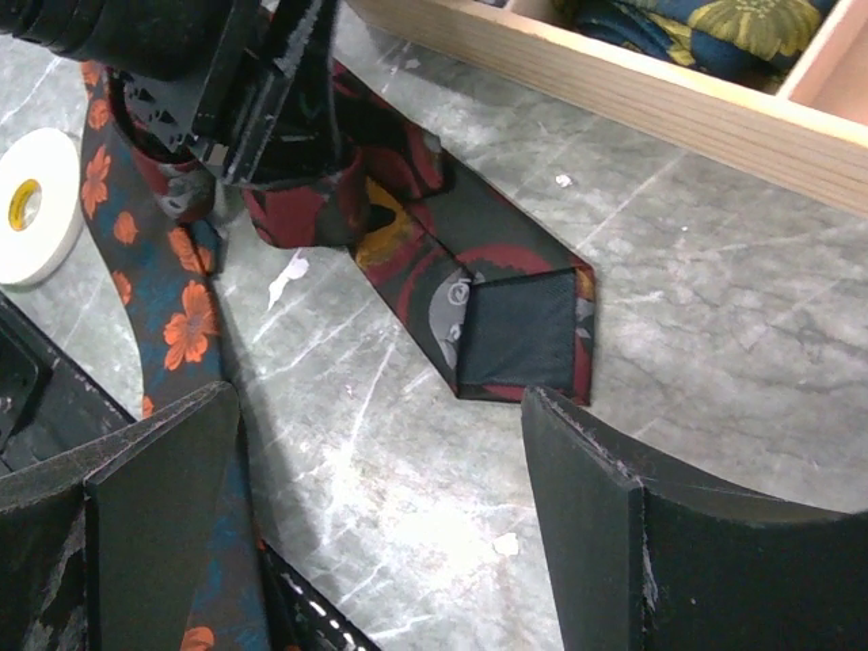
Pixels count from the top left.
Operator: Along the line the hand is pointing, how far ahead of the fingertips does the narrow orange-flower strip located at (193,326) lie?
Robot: 130 mm
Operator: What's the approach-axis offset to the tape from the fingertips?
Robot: 261 mm
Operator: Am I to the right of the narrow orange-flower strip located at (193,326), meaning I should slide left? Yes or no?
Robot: yes
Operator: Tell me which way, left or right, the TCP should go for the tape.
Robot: left
